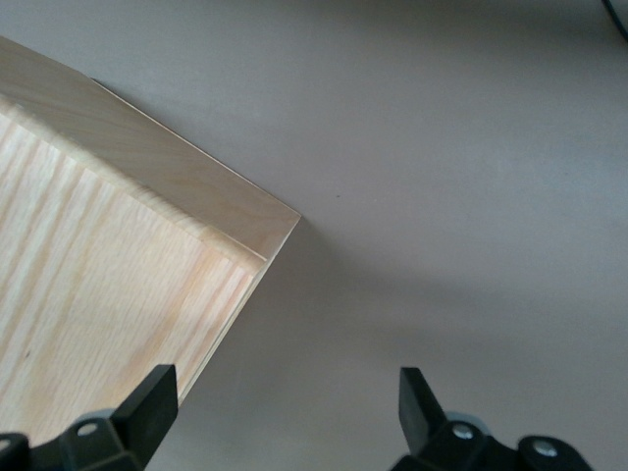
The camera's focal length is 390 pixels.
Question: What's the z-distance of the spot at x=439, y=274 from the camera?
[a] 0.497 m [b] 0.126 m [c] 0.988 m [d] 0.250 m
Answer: [a] 0.497 m

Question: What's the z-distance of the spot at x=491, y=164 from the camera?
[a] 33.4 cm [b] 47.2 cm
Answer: [b] 47.2 cm

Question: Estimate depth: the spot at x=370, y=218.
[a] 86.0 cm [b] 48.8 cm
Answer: [b] 48.8 cm

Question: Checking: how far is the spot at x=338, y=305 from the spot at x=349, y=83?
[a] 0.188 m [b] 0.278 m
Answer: [b] 0.278 m

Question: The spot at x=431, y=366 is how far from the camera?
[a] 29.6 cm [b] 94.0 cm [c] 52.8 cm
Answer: [c] 52.8 cm

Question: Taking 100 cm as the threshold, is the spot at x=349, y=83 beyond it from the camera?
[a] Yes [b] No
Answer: [b] No

